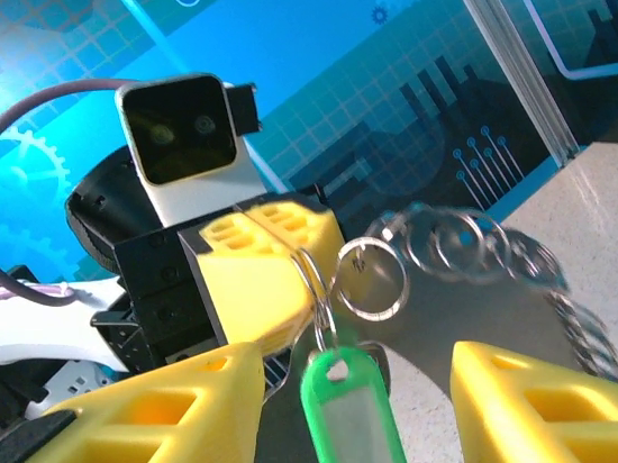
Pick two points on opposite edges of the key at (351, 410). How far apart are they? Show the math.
Actual size ≈ 2.4 cm
Endpoints: (308, 423), (388, 401)
Size in pixels = √((388 - 308)² + (423 - 401)²) = 83 px
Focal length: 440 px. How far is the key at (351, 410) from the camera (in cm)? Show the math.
Distance from the camera = focal length · actual size / size in pixels = 440 · 2.4 / 83 = 12.7 cm
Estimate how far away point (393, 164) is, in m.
0.830
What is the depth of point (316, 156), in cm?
79.0
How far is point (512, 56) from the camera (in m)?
0.834
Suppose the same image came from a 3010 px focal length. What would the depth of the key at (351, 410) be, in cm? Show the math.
Distance from the camera = focal length · actual size / size in pixels = 3010 · 2.4 / 83 = 87.0 cm
